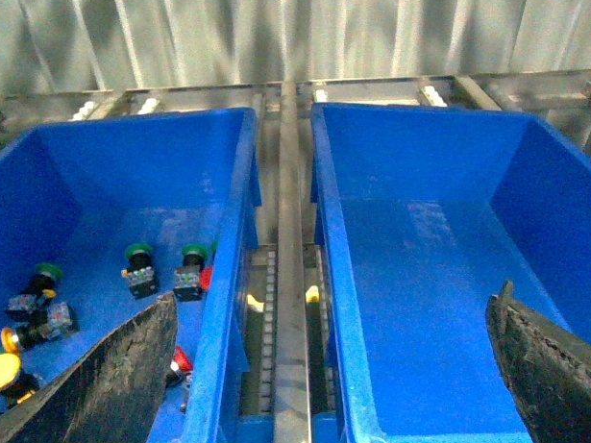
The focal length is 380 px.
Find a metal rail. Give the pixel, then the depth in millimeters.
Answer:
(288, 277), 518 millimeters

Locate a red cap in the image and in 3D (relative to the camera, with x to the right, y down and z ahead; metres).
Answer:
[183, 360], at (-0.127, 0.158, 0.431)

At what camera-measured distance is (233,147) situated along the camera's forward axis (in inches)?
24.76

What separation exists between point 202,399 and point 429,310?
1.155 ft

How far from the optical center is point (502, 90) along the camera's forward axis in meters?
1.05

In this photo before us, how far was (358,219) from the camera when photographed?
654 millimetres

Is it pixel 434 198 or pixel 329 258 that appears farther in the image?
pixel 434 198

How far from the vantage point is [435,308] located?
50.8 cm

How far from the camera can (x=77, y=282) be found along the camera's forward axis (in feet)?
1.79

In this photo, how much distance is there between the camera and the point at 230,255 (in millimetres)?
353

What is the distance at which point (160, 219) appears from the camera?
26.32 inches

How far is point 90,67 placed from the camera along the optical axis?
100.1 cm

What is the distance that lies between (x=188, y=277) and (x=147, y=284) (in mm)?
55

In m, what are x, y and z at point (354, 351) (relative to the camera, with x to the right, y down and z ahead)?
(0.041, 0.091, 0.268)

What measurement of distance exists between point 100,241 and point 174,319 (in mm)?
588

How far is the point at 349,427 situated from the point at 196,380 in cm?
10.4

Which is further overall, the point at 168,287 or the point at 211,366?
the point at 168,287

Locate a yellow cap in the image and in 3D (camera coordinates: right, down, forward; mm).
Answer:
(4, 373), at (-267, 139, 349)

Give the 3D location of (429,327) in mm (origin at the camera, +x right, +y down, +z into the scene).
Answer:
(170, 134, 483)

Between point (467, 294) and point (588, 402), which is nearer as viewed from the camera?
point (588, 402)
